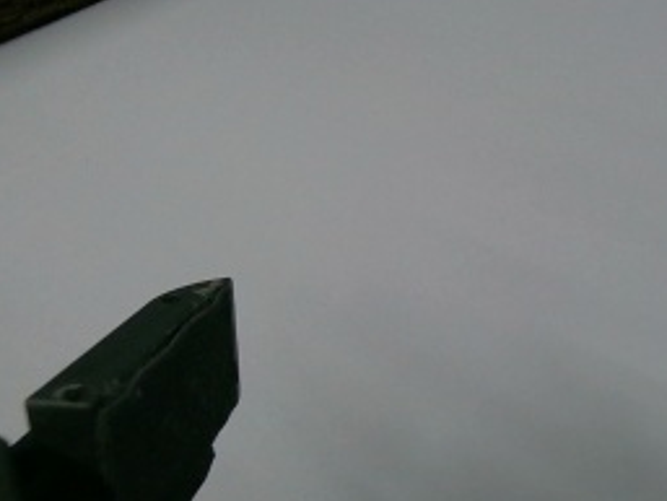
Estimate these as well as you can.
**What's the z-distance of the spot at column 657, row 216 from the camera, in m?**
0.195 metres.

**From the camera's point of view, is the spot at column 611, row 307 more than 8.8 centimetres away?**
Yep.

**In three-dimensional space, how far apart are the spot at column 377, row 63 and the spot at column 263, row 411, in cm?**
20.6 centimetres.

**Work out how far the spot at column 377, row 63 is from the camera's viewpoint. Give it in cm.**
30.8 centimetres.

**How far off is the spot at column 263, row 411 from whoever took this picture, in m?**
0.174 metres.

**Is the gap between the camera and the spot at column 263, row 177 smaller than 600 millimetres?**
Yep.

